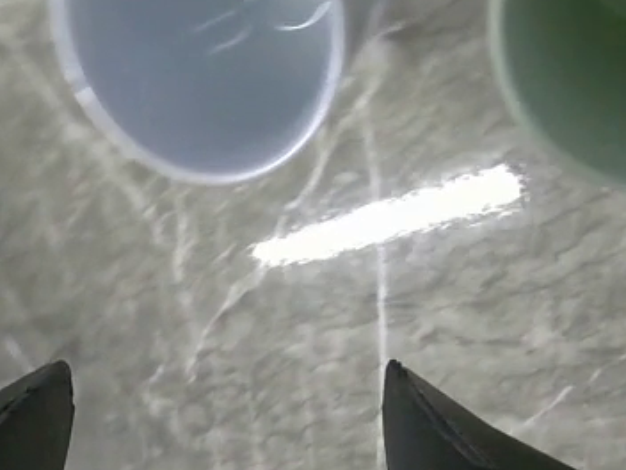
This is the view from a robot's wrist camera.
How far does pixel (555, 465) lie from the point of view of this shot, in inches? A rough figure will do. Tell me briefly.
Pixel (555, 465) sits 4 in from the camera.
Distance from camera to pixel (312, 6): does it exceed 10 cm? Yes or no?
Yes.
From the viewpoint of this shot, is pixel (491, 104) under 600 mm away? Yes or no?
Yes.
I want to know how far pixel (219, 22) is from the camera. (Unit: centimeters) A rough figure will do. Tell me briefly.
Pixel (219, 22) is at a depth of 25 cm.
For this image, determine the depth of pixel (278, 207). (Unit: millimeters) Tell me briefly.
The z-distance from the camera to pixel (278, 207) is 319 mm.
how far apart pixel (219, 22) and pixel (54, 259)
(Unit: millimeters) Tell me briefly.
Pixel (219, 22) and pixel (54, 259) are 196 mm apart.
